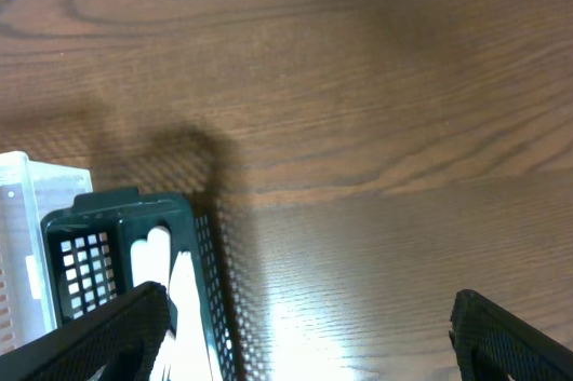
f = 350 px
Q1. How far ahead of the fingertips, along the gripper's axis, is the white perforated plastic basket near (3,309), in meters? Leave out the unit.
A1. 0.196

Q2. What left-right shift would put the TCP in line with the white perforated plastic basket near (3,309), in meters? Leave out the unit. Count right as positive.
A2. -0.311

